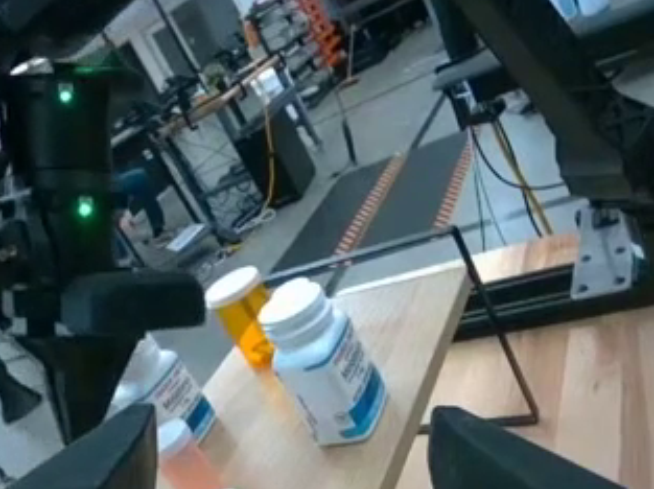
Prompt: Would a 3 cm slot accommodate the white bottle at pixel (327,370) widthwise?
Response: no

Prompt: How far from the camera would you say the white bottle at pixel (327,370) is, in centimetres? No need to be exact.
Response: I'd estimate 35 cm.

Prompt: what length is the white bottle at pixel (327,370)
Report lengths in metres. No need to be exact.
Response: Best guess, 0.09 m.

